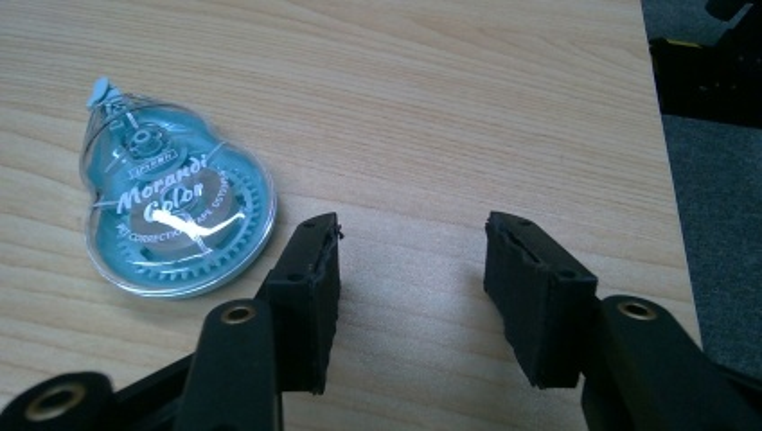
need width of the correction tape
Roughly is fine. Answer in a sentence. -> I'd say 6 cm.
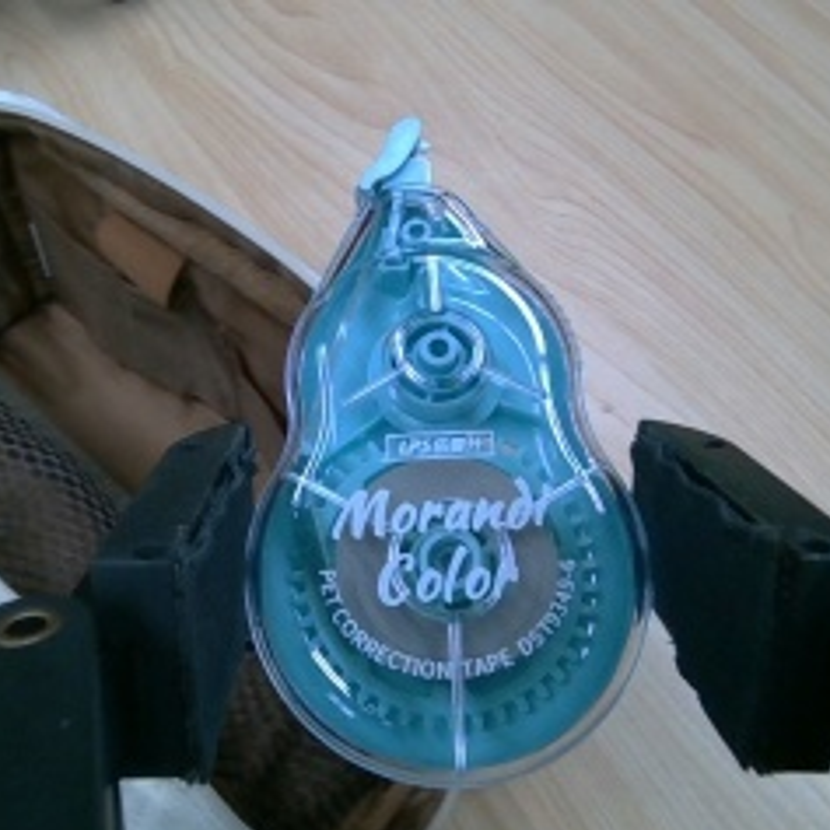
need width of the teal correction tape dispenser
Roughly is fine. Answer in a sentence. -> I'd say 4 cm.
